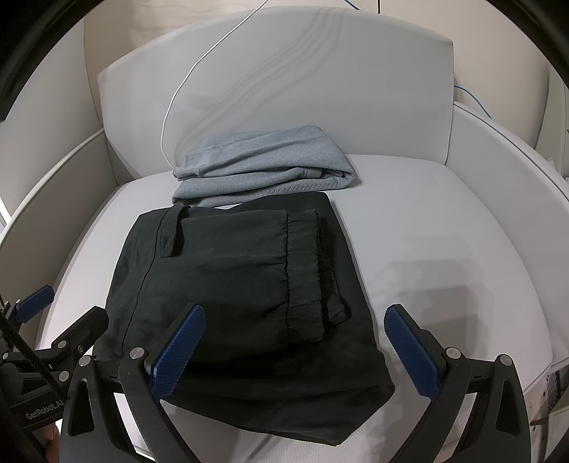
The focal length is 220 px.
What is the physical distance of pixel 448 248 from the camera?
266 millimetres

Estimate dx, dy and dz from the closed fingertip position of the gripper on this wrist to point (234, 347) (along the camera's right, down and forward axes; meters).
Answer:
(-0.050, 0.056, 0.038)

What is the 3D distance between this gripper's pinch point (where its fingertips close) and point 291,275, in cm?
8.1

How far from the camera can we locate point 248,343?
0.171m

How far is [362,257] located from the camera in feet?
0.861

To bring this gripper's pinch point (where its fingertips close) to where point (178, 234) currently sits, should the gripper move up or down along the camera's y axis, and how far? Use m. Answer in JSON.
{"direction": "up", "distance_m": 0.043}

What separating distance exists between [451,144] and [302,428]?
0.625 meters

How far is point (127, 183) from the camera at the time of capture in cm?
47.3

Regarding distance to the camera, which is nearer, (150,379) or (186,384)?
(150,379)

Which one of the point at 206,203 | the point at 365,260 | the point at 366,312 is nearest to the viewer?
the point at 366,312

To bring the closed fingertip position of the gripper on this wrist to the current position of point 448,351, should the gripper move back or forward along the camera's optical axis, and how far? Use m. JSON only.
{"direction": "back", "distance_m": 0.070}

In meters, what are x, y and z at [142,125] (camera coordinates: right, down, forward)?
(-0.395, -0.302, 0.420)

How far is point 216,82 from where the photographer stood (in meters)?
0.374

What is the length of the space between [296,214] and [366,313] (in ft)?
0.435

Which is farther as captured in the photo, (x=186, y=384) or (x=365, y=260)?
(x=365, y=260)

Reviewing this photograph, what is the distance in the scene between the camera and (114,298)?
0.196 meters

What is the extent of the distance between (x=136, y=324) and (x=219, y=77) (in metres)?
0.487

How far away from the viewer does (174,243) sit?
0.233m

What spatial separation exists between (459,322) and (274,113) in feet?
1.659

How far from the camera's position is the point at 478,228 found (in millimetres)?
291

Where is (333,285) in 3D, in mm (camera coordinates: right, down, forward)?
(43, 46, 215)

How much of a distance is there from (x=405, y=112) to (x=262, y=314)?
20.14 inches

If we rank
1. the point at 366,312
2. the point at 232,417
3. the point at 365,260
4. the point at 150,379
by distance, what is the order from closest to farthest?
1. the point at 150,379
2. the point at 232,417
3. the point at 366,312
4. the point at 365,260

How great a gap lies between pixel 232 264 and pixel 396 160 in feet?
1.425

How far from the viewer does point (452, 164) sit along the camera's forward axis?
43.1 cm

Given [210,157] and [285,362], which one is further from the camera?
[210,157]

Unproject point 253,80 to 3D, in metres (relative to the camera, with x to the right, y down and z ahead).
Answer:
(-0.083, -0.344, 0.376)
